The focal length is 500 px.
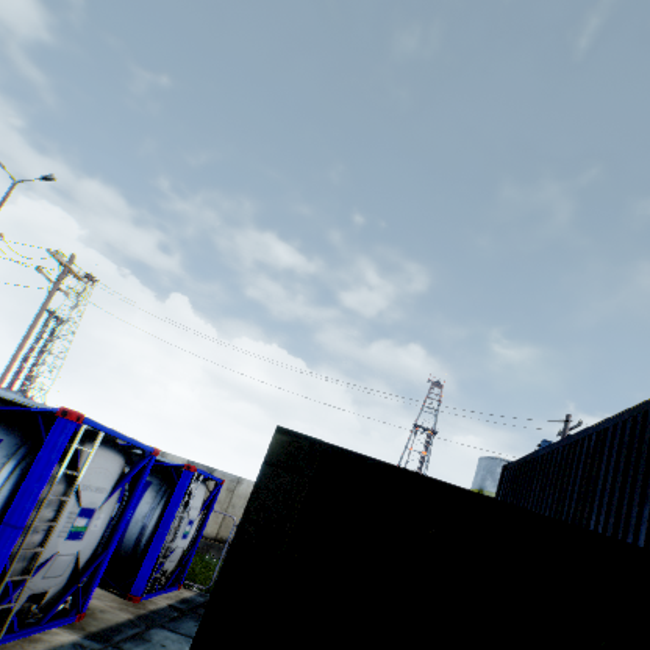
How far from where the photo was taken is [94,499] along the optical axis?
7.62 m

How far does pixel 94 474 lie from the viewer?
7.58 metres

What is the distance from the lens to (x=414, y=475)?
2322mm

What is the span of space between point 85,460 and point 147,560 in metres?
4.47

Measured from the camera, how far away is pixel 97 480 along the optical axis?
7.66m

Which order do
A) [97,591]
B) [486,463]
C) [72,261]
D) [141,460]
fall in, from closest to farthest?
[141,460] → [97,591] → [72,261] → [486,463]

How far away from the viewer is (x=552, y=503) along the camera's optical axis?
9.39 meters

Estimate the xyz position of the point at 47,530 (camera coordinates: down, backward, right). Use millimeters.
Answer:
(2816, -6778, -3669)

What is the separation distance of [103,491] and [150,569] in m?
3.76

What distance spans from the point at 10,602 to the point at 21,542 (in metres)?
0.77

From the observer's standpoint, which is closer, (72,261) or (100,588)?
(100,588)

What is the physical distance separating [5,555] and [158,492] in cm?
537

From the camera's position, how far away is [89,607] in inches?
356

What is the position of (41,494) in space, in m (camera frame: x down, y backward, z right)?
(2.27, -6.65, -3.64)

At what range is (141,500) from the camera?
11.2m

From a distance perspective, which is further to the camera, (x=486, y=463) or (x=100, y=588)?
(x=486, y=463)

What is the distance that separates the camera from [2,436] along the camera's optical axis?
22.4 ft

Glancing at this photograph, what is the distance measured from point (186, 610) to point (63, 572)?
4.57m

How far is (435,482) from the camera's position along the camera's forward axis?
2303 millimetres

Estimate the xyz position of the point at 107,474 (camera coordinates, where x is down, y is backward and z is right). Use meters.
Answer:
(2.42, -7.95, -3.36)

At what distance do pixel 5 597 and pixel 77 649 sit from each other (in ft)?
4.59

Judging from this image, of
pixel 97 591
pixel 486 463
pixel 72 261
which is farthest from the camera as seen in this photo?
pixel 486 463
